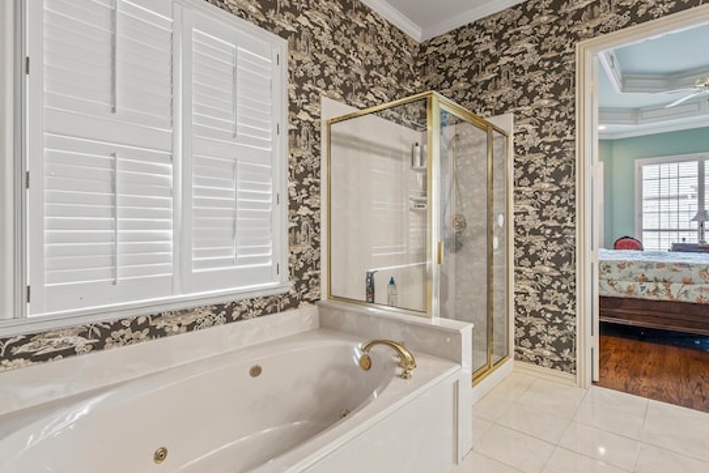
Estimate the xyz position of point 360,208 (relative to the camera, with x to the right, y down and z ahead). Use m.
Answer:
(0.05, -0.20, 2.58)

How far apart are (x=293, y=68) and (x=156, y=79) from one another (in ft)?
2.72

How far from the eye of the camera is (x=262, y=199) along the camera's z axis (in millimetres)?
2109

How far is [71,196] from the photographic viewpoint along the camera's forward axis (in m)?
1.49

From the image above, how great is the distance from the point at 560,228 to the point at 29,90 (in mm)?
2923

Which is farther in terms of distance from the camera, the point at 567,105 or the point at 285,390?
the point at 567,105

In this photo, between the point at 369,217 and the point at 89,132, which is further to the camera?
the point at 369,217

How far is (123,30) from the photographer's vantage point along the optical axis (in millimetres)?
1626

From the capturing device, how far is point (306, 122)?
2.35 metres

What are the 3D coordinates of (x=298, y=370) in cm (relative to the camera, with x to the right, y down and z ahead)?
(-30, 73, 199)

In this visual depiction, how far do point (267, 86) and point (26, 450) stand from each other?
1.89m

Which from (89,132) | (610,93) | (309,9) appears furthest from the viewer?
(610,93)

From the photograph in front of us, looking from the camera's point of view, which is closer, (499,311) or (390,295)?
(390,295)

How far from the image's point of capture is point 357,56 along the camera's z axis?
2678 millimetres

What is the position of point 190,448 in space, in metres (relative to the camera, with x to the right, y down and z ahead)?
(-0.72, 0.94, 1.63)

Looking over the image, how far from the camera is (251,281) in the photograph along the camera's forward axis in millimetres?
2073

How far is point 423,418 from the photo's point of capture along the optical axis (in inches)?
59.9

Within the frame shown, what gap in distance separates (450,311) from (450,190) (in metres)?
0.77

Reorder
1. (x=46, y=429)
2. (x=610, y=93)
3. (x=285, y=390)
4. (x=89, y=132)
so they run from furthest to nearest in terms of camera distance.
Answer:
(x=610, y=93) > (x=285, y=390) > (x=89, y=132) > (x=46, y=429)

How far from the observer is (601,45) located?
2.35 m

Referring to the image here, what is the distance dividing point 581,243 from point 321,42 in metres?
2.21

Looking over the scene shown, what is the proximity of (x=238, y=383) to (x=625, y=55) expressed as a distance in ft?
16.7

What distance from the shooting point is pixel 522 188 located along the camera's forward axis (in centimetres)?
269
